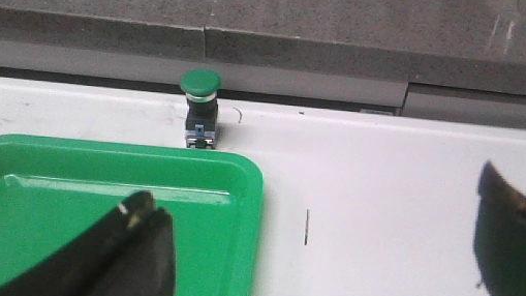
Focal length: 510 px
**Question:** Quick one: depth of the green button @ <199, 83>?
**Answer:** Roughly 0.480 m from the viewpoint.

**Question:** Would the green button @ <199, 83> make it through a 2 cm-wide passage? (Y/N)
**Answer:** N

